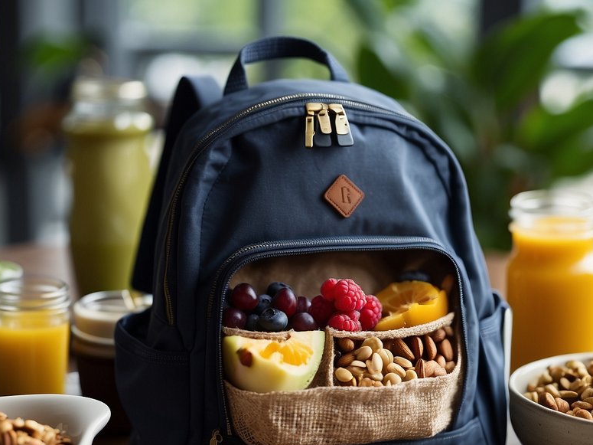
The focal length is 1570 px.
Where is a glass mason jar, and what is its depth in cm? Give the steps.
Position in the image: (107, 179)
Edges: (103, 289), (111, 79)
Span in the image = √((111 - 103)² + (289 - 79)²) = 210 px
Physical span ≈ 17.6 cm
Distance from the camera = focal length · physical span / span in the image = 1570 · 17.6 / 210 = 131.6 cm
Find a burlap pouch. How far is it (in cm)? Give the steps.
Position in the image: (348, 404)
Edges: (233, 424), (461, 384)
Span in the image = √((461 - 233)² + (424 - 384)²) = 231 px
Physical span ≈ 14.5 cm
Distance from the camera = focal length · physical span / span in the image = 1570 · 14.5 / 231 = 98.5 cm
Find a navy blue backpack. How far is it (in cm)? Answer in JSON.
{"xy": [304, 230], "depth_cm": 100.8}
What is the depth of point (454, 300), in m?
1.035
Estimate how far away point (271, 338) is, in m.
0.974
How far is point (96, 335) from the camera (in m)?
1.140
